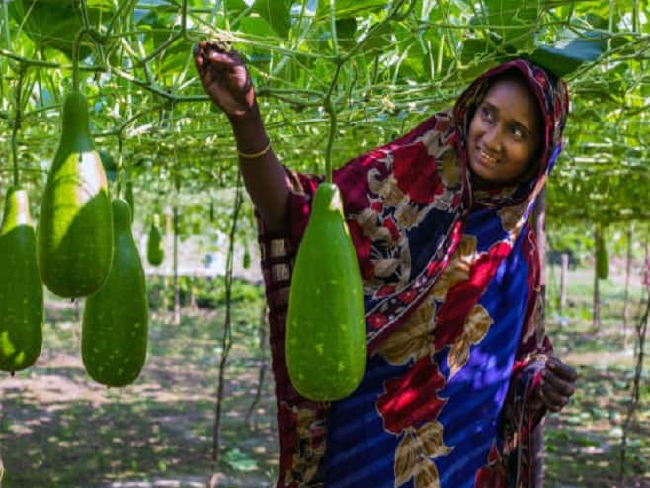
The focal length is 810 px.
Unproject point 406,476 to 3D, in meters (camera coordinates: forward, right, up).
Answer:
(1.81, 0.18, -0.52)

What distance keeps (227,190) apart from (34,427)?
10.4 feet

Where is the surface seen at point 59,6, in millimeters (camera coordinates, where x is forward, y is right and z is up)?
(1539, -505, 452)

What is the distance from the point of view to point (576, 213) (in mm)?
8641

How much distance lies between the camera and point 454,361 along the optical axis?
1820 millimetres

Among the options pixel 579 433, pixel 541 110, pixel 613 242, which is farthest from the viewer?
pixel 613 242

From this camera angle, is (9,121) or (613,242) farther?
(613,242)

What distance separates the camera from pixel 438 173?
178 cm

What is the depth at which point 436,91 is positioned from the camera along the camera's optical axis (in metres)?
2.27

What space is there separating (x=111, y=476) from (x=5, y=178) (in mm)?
2402

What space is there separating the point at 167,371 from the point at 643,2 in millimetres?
6744

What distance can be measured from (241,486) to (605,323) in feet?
33.7

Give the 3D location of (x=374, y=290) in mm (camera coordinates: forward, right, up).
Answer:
(1743, 107, -101)

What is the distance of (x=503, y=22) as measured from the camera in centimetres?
164

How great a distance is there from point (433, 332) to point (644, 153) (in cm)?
223

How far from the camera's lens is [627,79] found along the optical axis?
6.70 feet

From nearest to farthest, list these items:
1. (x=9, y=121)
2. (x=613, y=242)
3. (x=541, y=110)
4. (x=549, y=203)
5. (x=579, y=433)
1. (x=541, y=110)
2. (x=9, y=121)
3. (x=579, y=433)
4. (x=549, y=203)
5. (x=613, y=242)

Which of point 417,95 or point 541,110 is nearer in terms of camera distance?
point 541,110

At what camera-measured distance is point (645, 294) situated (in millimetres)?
18444

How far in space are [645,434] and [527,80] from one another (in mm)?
5232

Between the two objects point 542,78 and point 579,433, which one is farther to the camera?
point 579,433

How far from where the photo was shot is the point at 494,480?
1964 millimetres

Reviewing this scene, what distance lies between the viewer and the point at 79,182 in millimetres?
997
